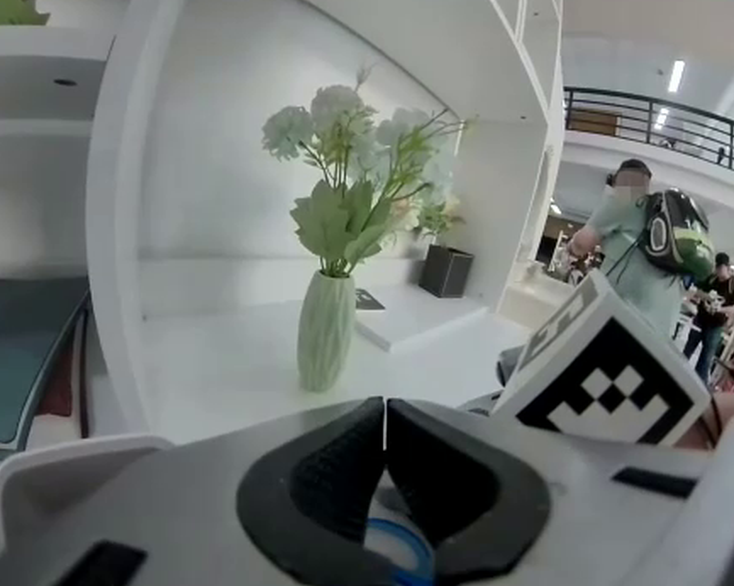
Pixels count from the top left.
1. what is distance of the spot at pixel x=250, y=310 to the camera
approximately 0.401m
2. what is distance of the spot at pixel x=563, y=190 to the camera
approximately 3.888m
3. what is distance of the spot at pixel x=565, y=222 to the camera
approximately 4.470m
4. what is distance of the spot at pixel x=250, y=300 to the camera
approximately 0.409m
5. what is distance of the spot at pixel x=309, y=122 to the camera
approximately 0.169m
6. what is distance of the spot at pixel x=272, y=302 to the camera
approximately 0.439m
